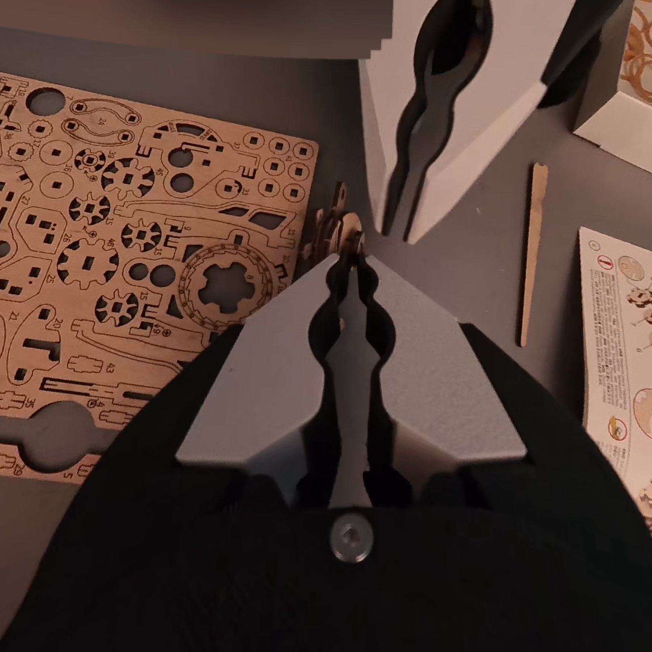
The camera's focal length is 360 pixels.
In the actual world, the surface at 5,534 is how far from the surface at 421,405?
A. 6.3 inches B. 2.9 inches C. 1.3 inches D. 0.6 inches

A. 6.3 inches

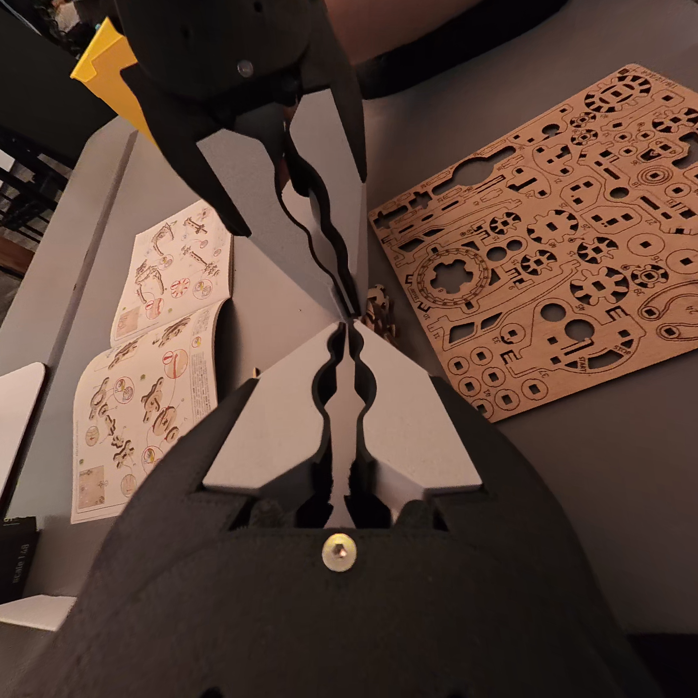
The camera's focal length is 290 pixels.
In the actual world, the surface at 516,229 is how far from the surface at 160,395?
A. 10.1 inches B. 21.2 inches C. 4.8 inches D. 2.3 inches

A. 10.1 inches

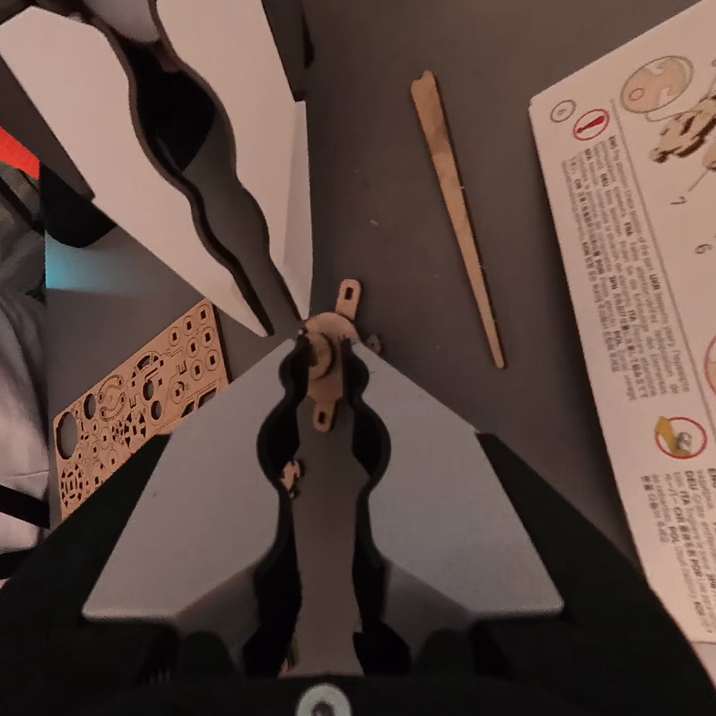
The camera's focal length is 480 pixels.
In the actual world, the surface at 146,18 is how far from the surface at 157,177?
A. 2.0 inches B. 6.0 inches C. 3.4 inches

A. 2.0 inches

